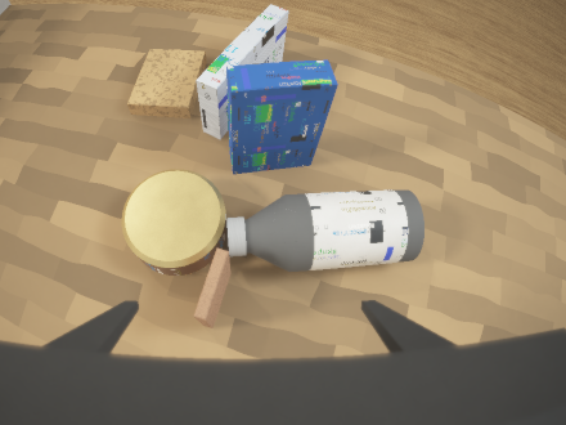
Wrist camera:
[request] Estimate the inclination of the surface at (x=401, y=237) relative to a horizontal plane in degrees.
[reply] about 37°
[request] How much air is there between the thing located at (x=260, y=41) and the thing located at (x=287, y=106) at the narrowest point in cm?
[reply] about 1.7 centimeters
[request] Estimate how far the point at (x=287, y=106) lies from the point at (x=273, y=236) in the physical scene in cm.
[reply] about 9.4 centimeters
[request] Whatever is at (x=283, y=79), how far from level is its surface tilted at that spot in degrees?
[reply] about 1°
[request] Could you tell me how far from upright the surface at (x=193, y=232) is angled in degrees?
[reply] about 90°
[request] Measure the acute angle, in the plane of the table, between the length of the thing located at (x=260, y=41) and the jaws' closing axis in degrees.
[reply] about 60°
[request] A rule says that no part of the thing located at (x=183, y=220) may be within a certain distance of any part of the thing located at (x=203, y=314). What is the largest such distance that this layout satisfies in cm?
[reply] about 1.1 centimeters
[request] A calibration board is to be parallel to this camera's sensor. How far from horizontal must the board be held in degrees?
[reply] about 24°
